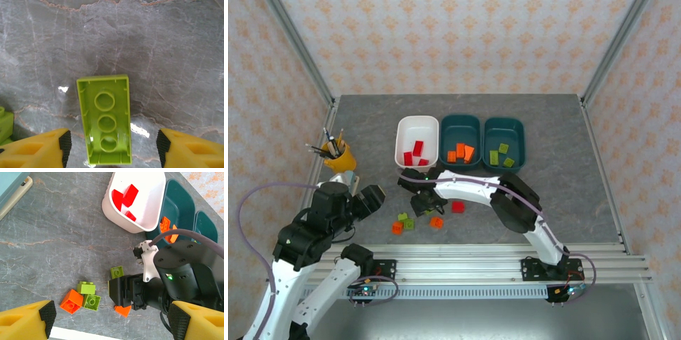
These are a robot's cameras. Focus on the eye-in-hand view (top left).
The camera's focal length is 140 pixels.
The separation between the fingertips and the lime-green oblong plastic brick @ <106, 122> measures 0.4 inches.
